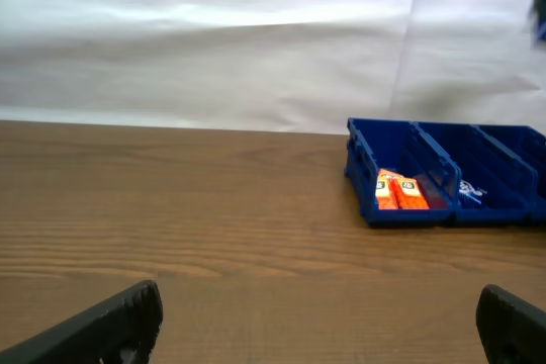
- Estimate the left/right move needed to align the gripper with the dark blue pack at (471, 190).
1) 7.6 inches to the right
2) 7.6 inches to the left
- 1) 7.6 inches to the right
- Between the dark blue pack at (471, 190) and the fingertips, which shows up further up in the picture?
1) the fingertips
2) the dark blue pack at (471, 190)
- 2) the dark blue pack at (471, 190)
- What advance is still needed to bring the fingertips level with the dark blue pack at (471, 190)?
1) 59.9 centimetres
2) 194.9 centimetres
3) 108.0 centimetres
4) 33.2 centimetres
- 4) 33.2 centimetres
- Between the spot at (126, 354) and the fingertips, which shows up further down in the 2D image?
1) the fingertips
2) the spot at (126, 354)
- 2) the spot at (126, 354)
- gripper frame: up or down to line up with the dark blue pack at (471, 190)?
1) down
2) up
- 1) down
